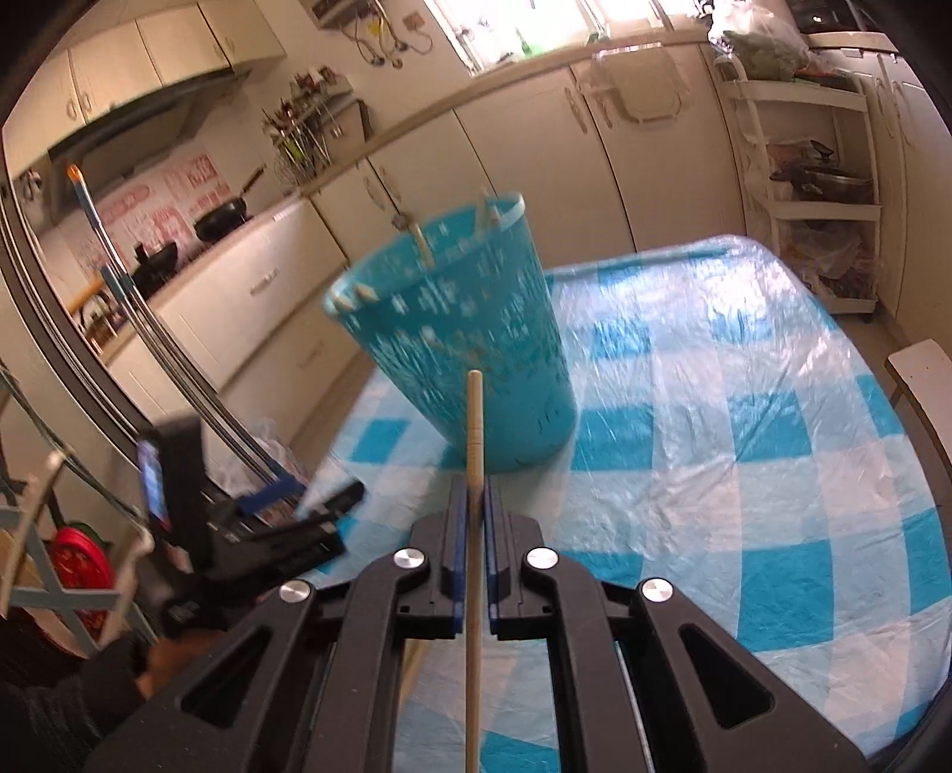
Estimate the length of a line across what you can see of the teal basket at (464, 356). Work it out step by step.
True span ≈ 10.6 cm
Edges: (380, 369), (555, 319)
Apparent span = √((555 - 380)² + (369 - 319)²) = 182 px
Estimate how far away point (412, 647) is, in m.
0.18
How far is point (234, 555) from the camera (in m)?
0.15
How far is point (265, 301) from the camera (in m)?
1.07
